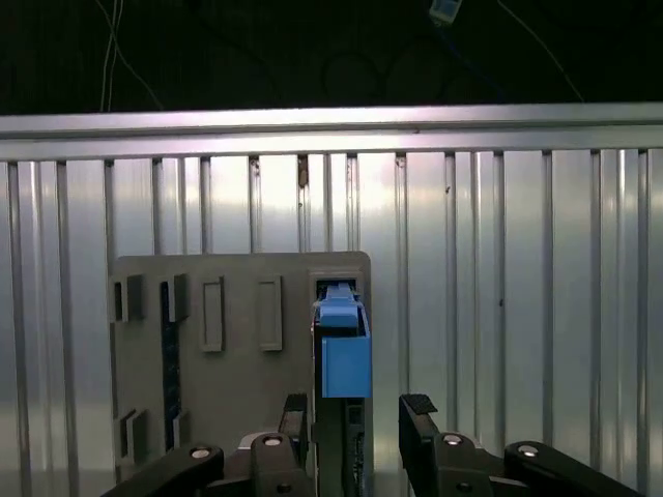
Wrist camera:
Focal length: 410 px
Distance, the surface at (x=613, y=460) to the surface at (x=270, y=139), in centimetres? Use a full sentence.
Measured point to point, the surface at (x=613, y=460) and the surface at (x=270, y=139) are 39 centimeters apart.
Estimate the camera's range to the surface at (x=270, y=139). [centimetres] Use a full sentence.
Looking through the camera, the surface at (x=270, y=139) is about 34 centimeters away.
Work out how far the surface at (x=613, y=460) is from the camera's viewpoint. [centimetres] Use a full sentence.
The range from the camera to the surface at (x=613, y=460) is 34 centimeters.
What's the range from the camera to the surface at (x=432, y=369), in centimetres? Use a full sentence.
The surface at (x=432, y=369) lies at roughly 34 centimeters from the camera.
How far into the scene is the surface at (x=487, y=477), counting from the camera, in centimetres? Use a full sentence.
The surface at (x=487, y=477) lies at roughly 10 centimeters from the camera.
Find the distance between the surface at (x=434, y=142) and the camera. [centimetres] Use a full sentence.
The distance from the camera to the surface at (x=434, y=142) is 33 centimeters.
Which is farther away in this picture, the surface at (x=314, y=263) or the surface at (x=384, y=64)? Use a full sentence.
Of the surface at (x=314, y=263) and the surface at (x=384, y=64), the one farther from the camera is the surface at (x=384, y=64).
